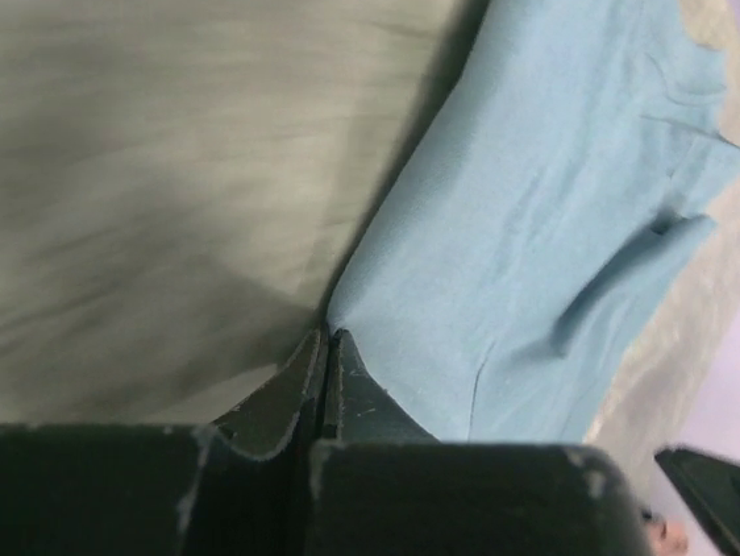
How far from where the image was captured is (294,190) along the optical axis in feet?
0.422

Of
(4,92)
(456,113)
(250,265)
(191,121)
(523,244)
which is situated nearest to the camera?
(4,92)

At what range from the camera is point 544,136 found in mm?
192

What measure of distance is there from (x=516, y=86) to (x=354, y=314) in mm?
91

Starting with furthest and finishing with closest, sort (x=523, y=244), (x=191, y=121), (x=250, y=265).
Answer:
1. (x=523, y=244)
2. (x=250, y=265)
3. (x=191, y=121)

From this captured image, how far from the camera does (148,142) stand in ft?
0.329

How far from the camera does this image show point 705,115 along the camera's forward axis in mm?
291

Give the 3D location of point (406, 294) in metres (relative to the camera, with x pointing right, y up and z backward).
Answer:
(0.012, -0.005, -0.168)

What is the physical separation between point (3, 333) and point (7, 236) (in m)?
0.019

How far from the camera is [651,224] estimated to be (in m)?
0.292

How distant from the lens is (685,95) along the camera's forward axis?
0.266 metres

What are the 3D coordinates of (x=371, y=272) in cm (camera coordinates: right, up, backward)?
(0.0, 0.2, -15.3)

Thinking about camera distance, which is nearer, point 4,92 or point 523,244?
point 4,92

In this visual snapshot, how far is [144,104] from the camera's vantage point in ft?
0.319

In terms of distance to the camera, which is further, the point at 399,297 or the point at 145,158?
the point at 399,297

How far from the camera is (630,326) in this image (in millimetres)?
327

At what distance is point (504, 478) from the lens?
3.2cm

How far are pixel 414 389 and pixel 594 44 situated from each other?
5.72 inches

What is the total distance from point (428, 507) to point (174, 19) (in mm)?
99

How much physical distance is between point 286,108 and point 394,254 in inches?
2.23

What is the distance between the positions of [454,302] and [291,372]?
0.096 m

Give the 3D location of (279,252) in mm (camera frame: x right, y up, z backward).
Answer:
(-23, 7, -132)
